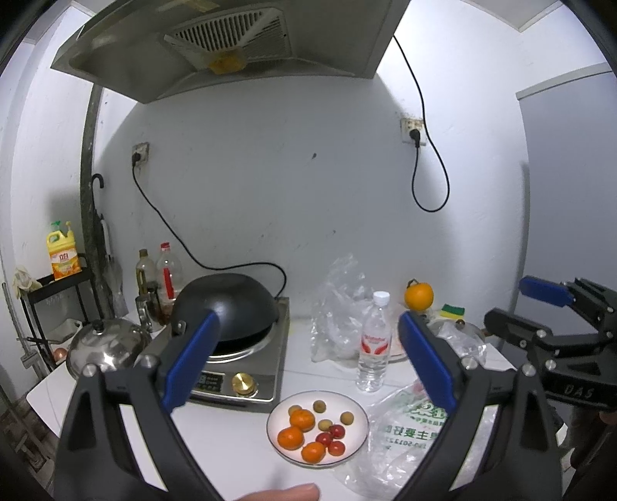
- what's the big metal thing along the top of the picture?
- it's a range hood.
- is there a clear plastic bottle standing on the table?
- yes, there's a clear plastic bottle with a white cap on the table.
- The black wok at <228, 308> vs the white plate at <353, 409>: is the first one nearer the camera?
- No
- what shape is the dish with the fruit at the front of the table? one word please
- round
